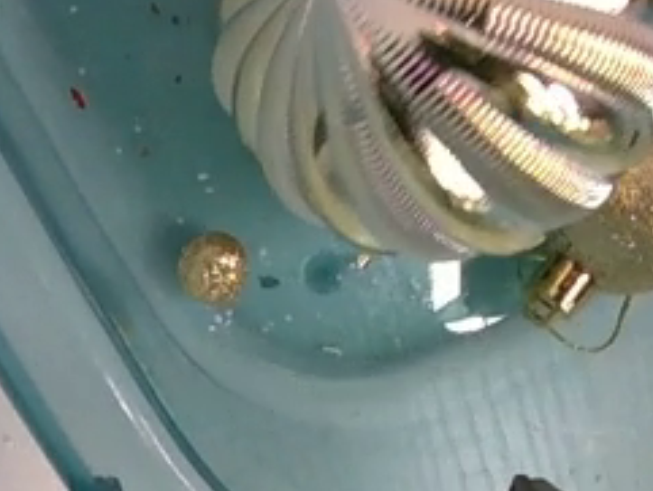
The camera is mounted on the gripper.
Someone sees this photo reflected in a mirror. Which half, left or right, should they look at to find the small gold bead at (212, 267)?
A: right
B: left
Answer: A
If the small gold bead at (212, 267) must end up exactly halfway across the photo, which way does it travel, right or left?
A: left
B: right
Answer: B
